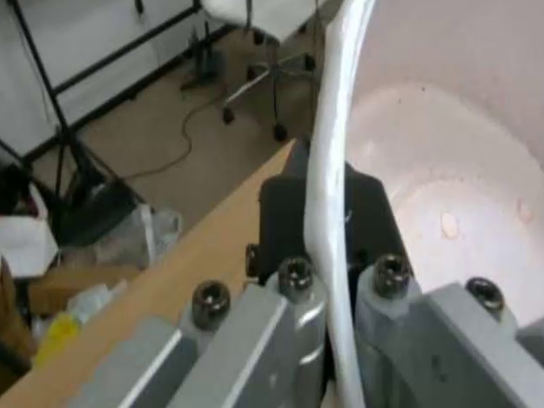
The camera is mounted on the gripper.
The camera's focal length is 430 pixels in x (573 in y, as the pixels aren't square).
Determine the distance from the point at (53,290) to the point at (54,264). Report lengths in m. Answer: 0.16
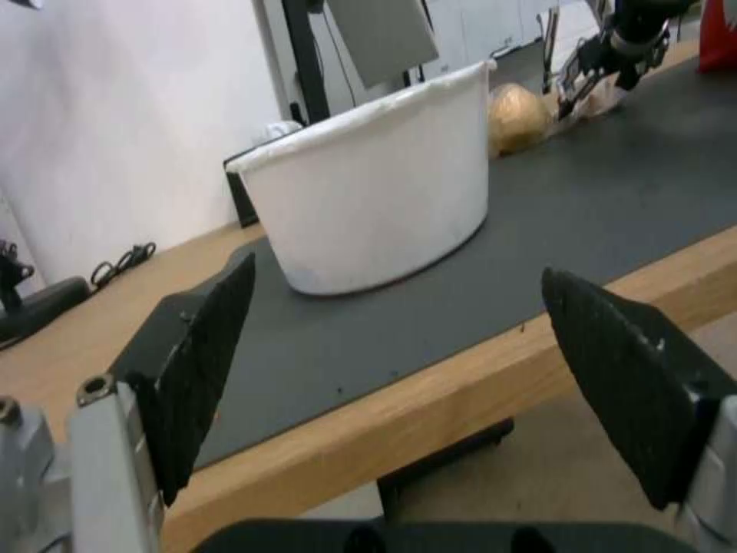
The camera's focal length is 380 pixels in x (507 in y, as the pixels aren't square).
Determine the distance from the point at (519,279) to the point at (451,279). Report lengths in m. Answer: 0.04
